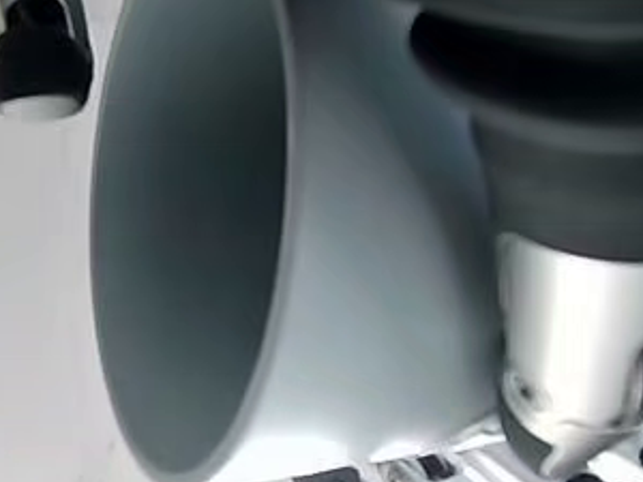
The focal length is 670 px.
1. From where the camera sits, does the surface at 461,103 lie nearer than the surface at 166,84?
Yes.
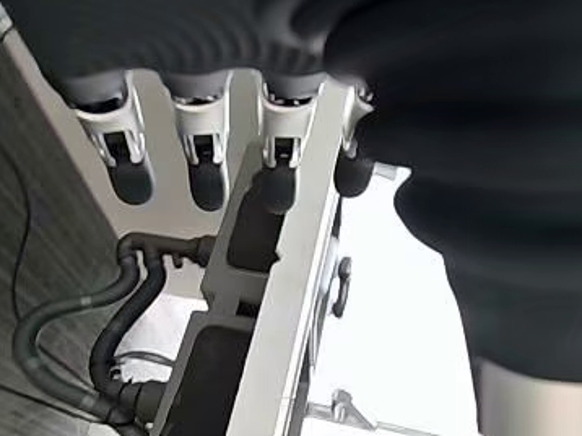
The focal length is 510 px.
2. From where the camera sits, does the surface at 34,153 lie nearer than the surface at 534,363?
No.
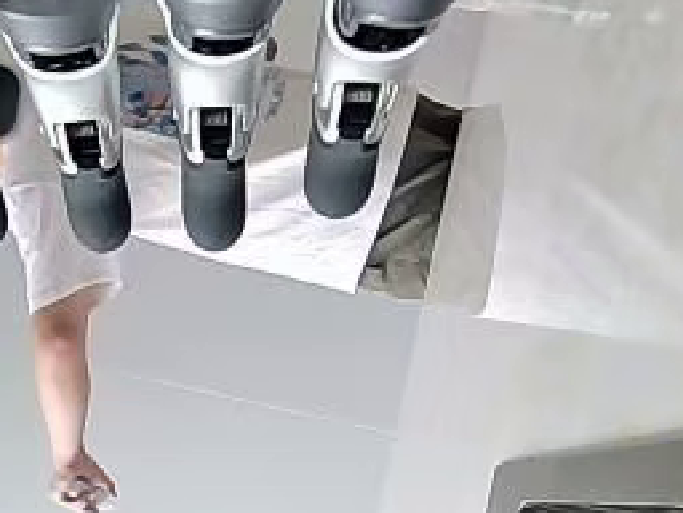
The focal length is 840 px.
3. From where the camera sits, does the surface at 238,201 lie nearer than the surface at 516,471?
Yes.
